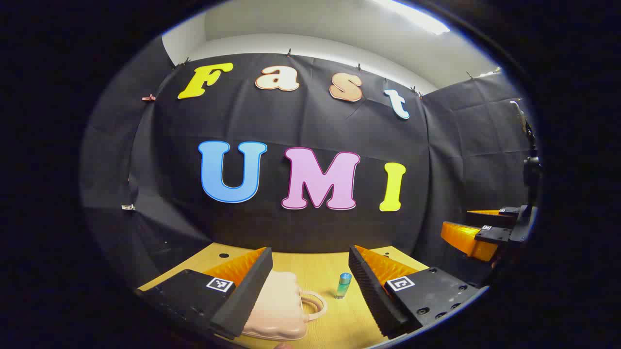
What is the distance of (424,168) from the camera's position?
0.86 metres

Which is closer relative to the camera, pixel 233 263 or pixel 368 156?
pixel 233 263

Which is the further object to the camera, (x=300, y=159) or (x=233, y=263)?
(x=300, y=159)

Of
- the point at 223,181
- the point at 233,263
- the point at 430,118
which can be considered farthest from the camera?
the point at 430,118

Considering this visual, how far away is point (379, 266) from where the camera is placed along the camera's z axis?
0.306ft

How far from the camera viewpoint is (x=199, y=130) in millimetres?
621

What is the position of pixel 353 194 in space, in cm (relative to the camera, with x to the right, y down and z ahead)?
(19.7, 9.6, 76.5)

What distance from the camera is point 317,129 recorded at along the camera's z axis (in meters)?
0.75

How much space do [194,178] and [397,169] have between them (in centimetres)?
110.6

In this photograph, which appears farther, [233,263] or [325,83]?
[325,83]

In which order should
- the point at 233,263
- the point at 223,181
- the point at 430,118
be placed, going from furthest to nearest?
the point at 430,118, the point at 223,181, the point at 233,263

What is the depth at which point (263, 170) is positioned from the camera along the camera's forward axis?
69.1 cm

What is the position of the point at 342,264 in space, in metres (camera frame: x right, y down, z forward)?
(0.138, 0.475, 0.637)

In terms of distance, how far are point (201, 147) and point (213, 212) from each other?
382 mm

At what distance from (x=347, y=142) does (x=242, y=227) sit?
0.72 m

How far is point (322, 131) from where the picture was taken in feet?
2.48

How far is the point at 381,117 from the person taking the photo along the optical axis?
845mm

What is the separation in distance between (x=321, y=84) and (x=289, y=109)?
30.7 cm

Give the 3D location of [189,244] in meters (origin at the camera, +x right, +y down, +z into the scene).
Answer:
(-0.721, 0.440, 0.607)

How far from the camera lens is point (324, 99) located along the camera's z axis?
0.78 meters

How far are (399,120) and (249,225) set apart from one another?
1.14 meters

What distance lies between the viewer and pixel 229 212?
0.68m

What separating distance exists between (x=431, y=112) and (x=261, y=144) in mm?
1266
